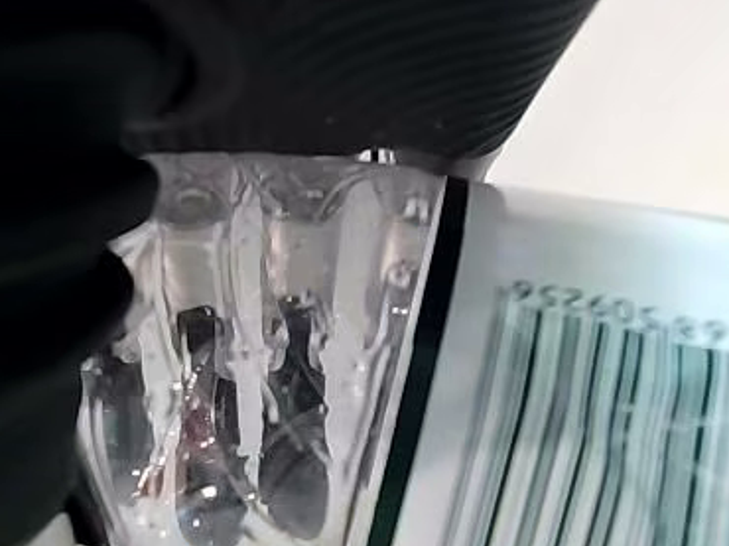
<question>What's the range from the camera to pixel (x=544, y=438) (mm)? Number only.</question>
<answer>69</answer>
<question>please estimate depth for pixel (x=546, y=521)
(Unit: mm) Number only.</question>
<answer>67</answer>
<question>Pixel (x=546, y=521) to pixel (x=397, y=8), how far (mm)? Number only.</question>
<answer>54</answer>
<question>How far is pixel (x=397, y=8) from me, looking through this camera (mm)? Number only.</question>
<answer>56</answer>
